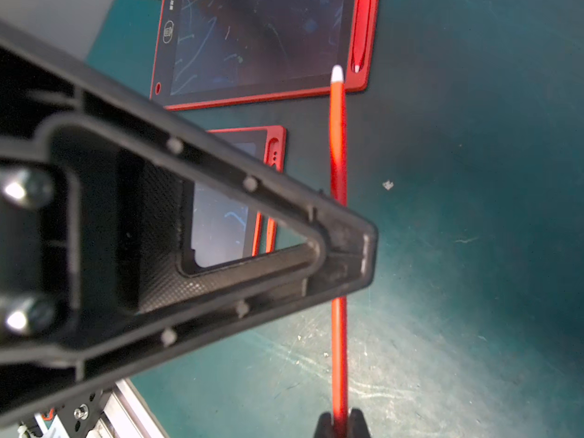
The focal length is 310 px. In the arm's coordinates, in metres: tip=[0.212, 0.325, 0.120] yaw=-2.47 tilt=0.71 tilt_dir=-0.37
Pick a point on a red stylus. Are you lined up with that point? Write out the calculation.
Red stylus: at (338, 351)
Going straight down, the gripper lands at: (405, 366)
Gap right in the image ≈ 0.002 m
Gap up in the image ≈ 0.024 m
Image right, in the arm's axes = (cos(yaw), sin(yaw)) = (cos(-2.47), sin(-2.47)) = (-0.783, -0.622)
Image up, in the arm's axes = (-sin(yaw), cos(yaw)) = (0.622, -0.783)
Move = gap right × image right + gap up × image up = 0.002 × (-0.783, -0.622) + 0.024 × (0.622, -0.783) = (0.013, -0.020) m
Target = tip + move = (0.212, 0.325) + (0.013, -0.020) = (0.225, 0.305) m
Distance to move = √(0.013² + (-0.020)²) = 0.024 m
Lined up (within 0.02 m)? 0.024 ≥ 0.02, so no
